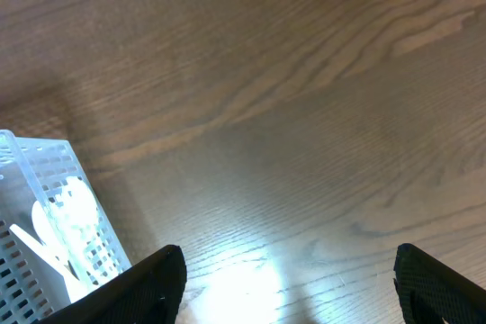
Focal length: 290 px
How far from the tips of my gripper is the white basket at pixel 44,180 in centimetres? 30.1 cm
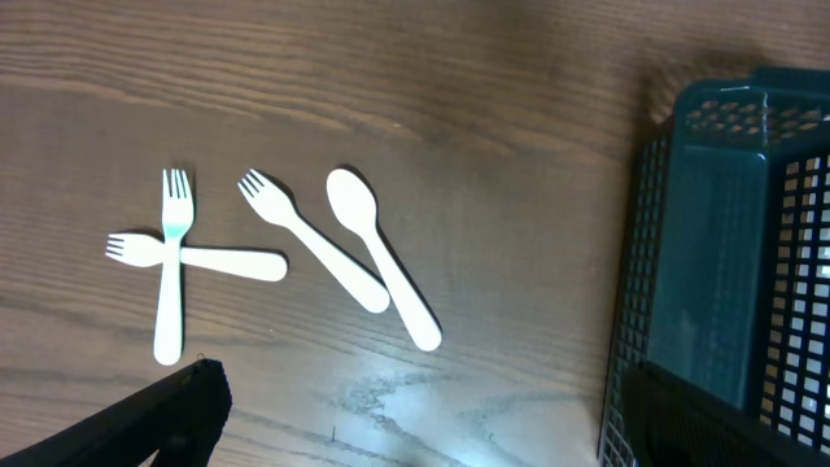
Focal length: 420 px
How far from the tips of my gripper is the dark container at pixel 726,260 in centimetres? 33.1 cm
